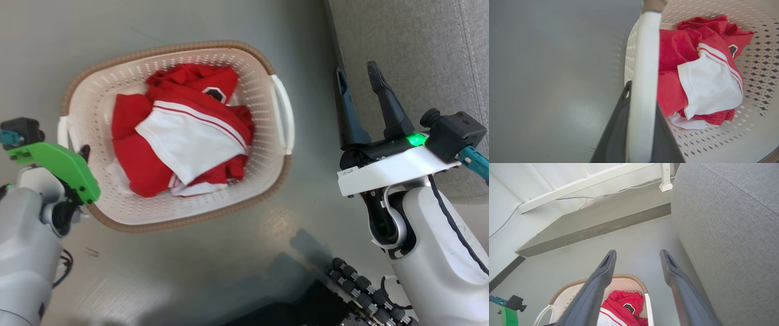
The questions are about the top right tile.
1. For this image, determine the depth of pixel column 700, row 67.
~14.4 cm
2. For this image, determine the depth of pixel column 564, row 136.
~20.3 cm
3. For this image, determine the depth of pixel column 705, row 100.
~15.8 cm
4. For this image, determine the depth of pixel column 563, row 83.
~18.3 cm
5. For this image, determine the depth of pixel column 529, row 145.
~18.1 cm
